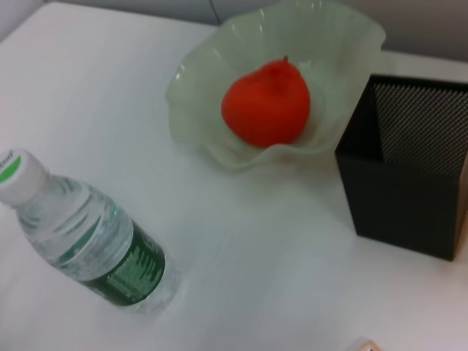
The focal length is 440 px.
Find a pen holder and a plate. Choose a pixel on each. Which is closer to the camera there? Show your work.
Pen holder: at (409, 168), depth ≈ 24.9 cm
Plate: at (198, 88), depth ≈ 46.7 cm
Depths: 24.9 < 46.7
Closer to the camera: pen holder
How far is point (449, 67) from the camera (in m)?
0.423
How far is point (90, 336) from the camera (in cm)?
37.5
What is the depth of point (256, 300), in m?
0.346
